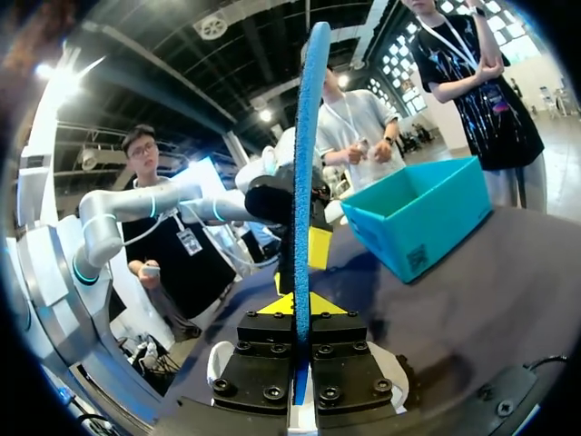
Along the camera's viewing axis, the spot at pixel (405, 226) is 28.8 cm out.
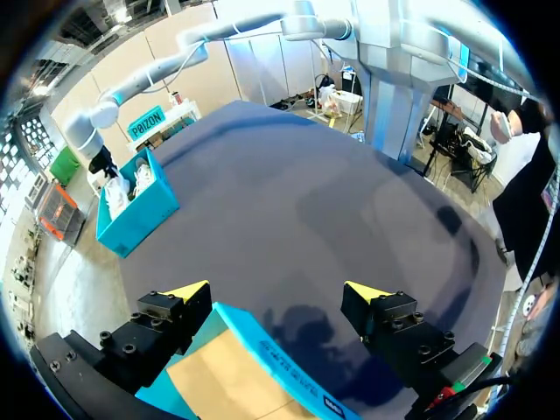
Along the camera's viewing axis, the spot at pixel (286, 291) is 36.6 cm out.
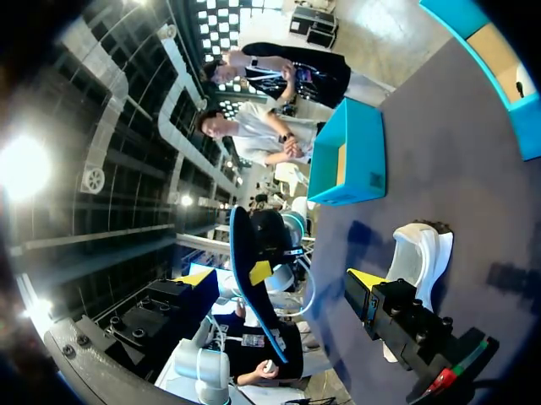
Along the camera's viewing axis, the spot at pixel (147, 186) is 416.6 cm out.
